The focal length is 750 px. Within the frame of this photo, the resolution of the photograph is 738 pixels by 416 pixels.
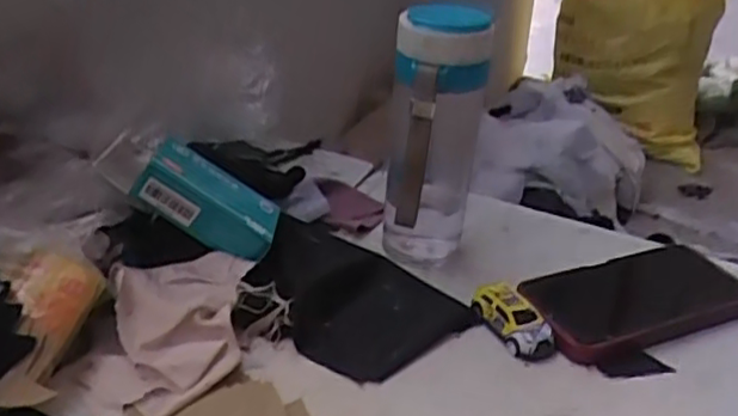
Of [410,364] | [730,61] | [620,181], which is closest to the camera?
[410,364]

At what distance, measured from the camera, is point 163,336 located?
0.456 meters

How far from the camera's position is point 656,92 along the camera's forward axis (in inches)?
68.87

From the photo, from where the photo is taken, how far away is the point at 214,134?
1.923 feet

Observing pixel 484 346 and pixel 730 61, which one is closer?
pixel 484 346

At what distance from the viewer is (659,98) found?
5.765 feet

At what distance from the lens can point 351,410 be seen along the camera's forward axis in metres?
0.431

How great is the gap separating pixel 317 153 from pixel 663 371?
37.2 cm

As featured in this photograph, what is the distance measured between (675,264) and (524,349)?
0.540 feet

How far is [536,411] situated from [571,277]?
0.134 m

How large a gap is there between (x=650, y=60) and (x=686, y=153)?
23.7 centimetres

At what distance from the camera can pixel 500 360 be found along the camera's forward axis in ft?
1.566

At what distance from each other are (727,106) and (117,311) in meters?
1.901

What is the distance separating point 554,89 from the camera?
1607mm

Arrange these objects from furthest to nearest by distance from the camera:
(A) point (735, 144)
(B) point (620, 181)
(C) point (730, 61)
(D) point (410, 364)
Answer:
(C) point (730, 61), (A) point (735, 144), (B) point (620, 181), (D) point (410, 364)

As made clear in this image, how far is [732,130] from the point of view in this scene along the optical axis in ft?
6.152

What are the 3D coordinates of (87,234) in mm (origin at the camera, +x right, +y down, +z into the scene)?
(-174, 17, 464)

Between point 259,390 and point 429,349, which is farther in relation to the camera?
point 429,349

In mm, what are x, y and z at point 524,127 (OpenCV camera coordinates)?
(291, -150, 1394)

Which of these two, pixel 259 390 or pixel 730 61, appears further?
pixel 730 61

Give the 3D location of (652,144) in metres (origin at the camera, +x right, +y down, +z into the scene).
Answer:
(0.663, -0.149, 1.747)

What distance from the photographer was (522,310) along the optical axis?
1.609 ft

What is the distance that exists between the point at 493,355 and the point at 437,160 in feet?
0.507
